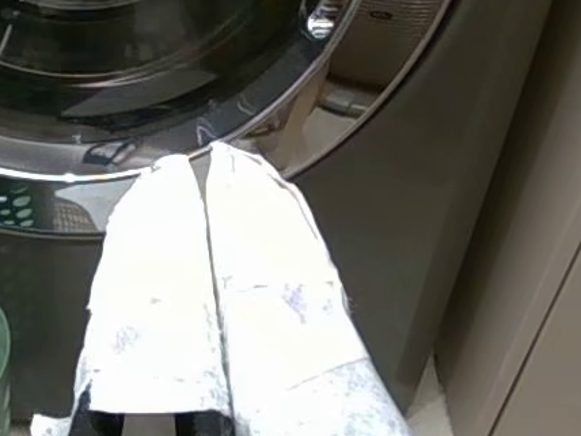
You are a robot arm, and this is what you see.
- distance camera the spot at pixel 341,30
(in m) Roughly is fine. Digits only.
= 0.60
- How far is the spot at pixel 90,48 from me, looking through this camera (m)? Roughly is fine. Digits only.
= 0.60
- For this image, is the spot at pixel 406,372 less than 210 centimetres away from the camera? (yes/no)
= yes
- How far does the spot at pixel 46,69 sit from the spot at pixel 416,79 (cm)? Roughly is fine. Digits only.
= 26
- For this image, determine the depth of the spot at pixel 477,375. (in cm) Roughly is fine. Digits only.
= 91
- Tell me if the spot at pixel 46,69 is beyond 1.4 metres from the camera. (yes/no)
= no
